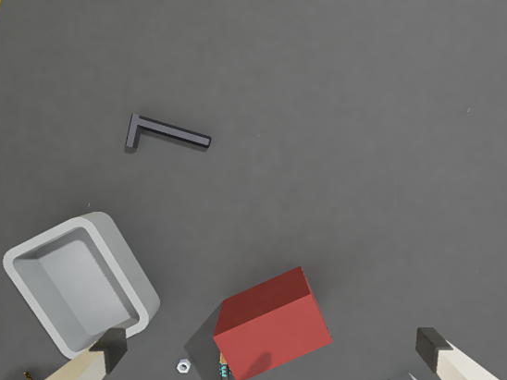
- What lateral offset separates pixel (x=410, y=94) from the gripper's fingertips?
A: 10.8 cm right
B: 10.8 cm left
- A
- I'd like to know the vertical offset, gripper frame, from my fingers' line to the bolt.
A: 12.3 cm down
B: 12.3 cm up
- A
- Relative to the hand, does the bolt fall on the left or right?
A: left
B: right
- A
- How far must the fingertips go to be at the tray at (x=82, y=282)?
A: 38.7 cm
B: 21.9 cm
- B
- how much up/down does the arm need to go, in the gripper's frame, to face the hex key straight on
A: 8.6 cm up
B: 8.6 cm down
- A
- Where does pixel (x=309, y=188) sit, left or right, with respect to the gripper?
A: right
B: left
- A
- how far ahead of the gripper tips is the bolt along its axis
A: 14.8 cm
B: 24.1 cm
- A
